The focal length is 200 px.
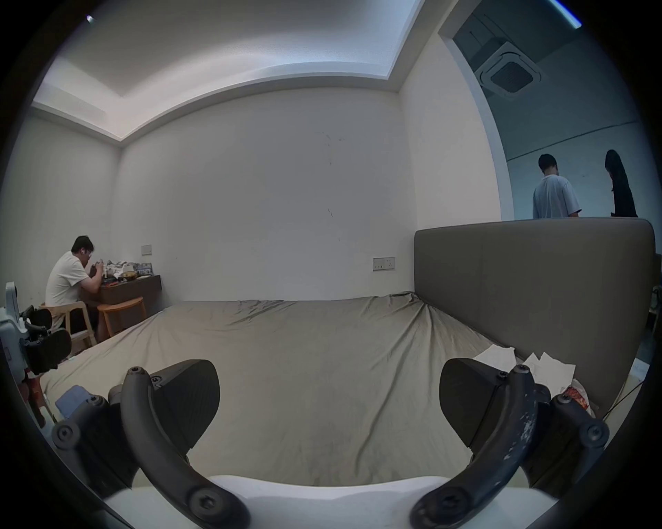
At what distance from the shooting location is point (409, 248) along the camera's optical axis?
1.452 m

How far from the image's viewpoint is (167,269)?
1.373 meters

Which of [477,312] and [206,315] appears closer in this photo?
[477,312]

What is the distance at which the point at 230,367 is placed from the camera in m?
0.598

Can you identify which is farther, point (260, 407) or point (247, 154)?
point (247, 154)

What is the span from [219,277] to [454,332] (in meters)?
1.630

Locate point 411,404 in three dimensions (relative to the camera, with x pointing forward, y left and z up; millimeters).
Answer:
(410, -217, -376)

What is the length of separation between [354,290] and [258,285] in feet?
2.410

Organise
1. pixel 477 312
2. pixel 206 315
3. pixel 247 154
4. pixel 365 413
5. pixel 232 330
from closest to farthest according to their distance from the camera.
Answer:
pixel 365 413
pixel 477 312
pixel 232 330
pixel 206 315
pixel 247 154

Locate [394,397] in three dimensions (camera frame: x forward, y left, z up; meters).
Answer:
(0.450, -0.177, -0.372)

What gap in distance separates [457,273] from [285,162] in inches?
54.44

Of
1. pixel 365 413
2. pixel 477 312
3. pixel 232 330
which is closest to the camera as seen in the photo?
pixel 365 413

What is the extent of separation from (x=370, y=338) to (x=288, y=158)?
53.32 inches

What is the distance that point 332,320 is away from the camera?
42.04 inches

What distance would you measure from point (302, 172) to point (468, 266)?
1.252 metres

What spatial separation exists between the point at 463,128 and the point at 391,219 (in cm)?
84.3

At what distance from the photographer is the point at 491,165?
1.942 ft

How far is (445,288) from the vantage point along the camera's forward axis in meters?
0.995

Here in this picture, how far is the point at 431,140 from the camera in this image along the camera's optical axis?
1.025 metres

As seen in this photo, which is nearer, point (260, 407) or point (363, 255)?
point (260, 407)

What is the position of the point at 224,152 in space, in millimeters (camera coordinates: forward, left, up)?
(1297, 883, 934)

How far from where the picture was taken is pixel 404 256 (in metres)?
1.457

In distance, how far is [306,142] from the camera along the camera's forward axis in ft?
4.360
